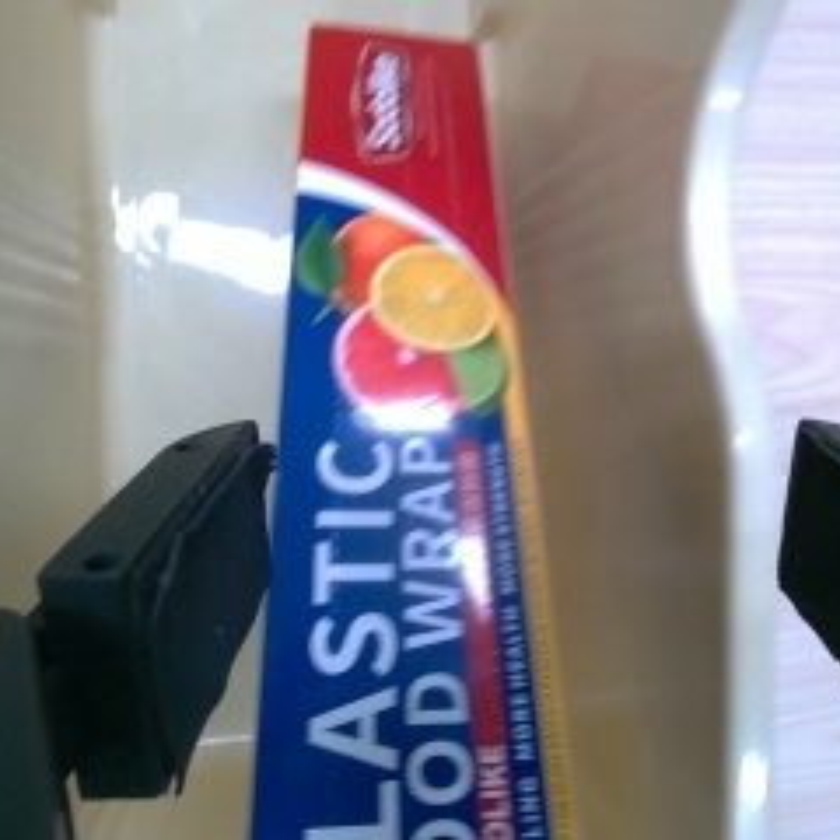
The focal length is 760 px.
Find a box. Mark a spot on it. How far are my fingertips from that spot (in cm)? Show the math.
Where the fingertips would meet: pixel (516, 470), depth ≈ 11.4 cm
Box: pixel (400, 526), depth ≈ 14.6 cm
Forward = object depth - fingertip depth = 14.6 - 11.4 = 3.2 cm
Right of the fingertips ≈ -1.9 cm
Down from the fingertips ≈ 1.3 cm
Distance = √(forward² + right² + down²) = √(3.2² + (-1.9)² + 1.3²) = 3.9 cm
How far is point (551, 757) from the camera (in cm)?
13.0
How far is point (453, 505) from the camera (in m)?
0.149
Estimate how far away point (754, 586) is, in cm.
13.7
